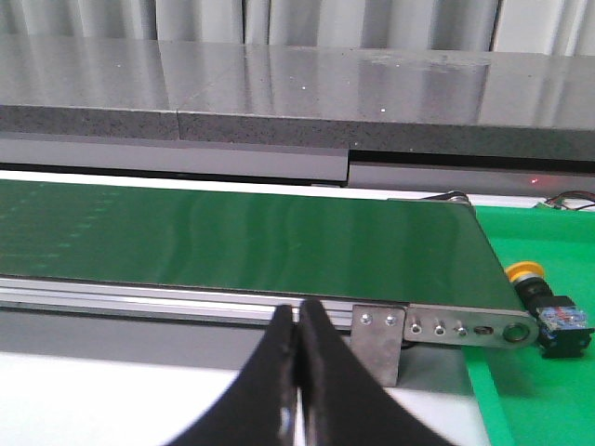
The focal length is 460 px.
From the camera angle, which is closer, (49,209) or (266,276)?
(266,276)

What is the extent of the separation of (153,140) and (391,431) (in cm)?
59.7

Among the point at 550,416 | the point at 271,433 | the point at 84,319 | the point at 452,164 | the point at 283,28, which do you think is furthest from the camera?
the point at 283,28

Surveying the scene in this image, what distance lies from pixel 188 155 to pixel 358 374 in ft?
1.874

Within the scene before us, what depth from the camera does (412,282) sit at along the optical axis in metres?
0.313

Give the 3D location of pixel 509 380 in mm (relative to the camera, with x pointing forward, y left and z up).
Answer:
(325, -151, -118)

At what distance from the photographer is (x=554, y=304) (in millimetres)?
355

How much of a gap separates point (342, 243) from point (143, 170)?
38.5 cm

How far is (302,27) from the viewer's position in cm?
116.1

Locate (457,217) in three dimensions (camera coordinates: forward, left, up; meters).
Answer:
(0.397, -0.141, -0.005)

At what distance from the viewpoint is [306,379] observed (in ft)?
0.288

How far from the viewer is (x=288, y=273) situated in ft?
1.052

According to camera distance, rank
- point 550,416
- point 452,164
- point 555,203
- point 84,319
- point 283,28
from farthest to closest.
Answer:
point 283,28
point 452,164
point 555,203
point 84,319
point 550,416

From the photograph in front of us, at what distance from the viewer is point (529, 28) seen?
1.063 meters

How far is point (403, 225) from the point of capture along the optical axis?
0.384 m

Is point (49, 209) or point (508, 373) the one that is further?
point (49, 209)

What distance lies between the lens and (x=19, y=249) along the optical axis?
34.1 cm

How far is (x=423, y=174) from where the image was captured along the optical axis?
607mm

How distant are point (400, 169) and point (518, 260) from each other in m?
0.198

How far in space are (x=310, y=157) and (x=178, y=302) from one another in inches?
13.36

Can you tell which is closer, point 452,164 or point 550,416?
point 550,416

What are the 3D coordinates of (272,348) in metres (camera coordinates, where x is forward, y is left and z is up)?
(0.089, 0.004, -0.026)

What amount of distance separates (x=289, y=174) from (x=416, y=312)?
0.362 metres
